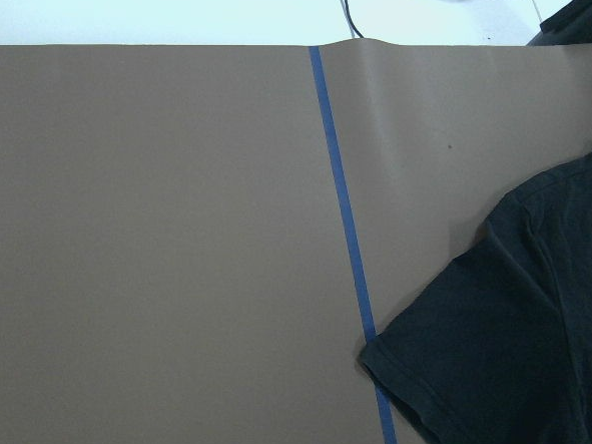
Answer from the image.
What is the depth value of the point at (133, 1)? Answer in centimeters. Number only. 55.2
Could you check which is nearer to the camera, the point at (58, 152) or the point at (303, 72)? point at (58, 152)
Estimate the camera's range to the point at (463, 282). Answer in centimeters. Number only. 41.8
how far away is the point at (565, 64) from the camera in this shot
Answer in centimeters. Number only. 53.0
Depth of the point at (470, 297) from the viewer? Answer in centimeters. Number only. 41.6
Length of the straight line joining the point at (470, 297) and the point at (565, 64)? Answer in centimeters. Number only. 30.9
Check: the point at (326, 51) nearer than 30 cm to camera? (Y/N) N
